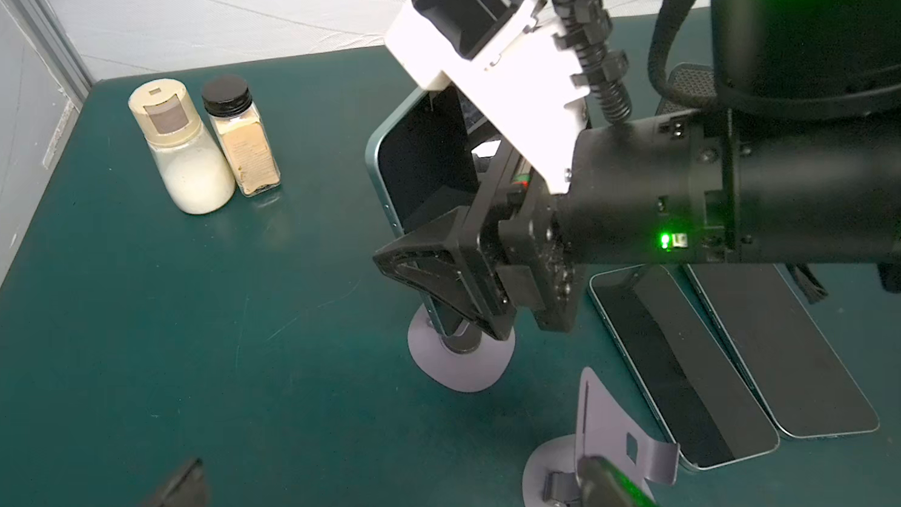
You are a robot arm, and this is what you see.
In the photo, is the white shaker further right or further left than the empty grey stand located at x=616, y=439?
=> Left
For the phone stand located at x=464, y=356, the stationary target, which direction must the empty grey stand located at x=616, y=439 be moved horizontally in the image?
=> Left
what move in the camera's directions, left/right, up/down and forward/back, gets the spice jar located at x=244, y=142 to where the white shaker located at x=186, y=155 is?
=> Left: 2.0 in, down: 0.5 in, back: 0.5 in
